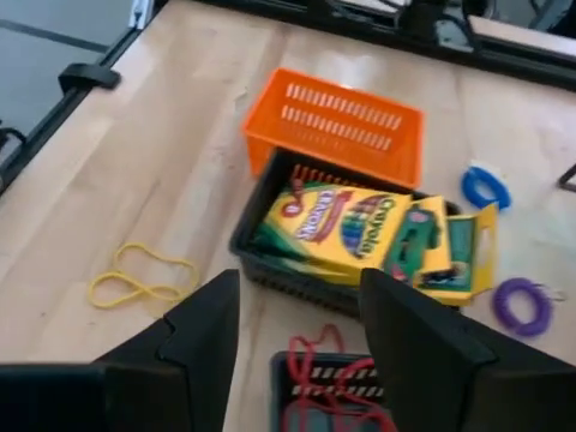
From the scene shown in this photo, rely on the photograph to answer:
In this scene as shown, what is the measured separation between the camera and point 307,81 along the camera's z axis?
1.270 ft

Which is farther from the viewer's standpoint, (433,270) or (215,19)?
(215,19)

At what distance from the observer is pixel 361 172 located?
314 mm

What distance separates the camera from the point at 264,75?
0.48 meters

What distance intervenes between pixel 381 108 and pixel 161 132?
0.719ft

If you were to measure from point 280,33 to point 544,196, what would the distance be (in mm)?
388

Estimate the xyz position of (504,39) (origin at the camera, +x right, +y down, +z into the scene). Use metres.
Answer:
(0.340, -0.280, 0.632)

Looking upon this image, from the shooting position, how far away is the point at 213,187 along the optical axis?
350 millimetres

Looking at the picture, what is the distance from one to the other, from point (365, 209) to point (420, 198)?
0.06 meters

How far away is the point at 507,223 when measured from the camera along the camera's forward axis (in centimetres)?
39.2

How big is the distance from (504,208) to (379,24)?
33.0cm

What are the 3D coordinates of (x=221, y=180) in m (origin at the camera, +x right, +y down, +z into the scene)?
(-0.062, -0.033, 0.357)

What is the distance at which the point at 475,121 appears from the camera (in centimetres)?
49.6

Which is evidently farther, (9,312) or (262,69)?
(262,69)

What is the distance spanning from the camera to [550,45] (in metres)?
0.66

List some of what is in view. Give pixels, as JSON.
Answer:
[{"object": "yellow band", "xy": [135, 280]}, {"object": "purple band", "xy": [525, 304]}, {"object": "blue band", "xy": [486, 187]}]

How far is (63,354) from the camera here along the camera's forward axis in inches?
9.39

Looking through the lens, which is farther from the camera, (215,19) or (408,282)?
(215,19)
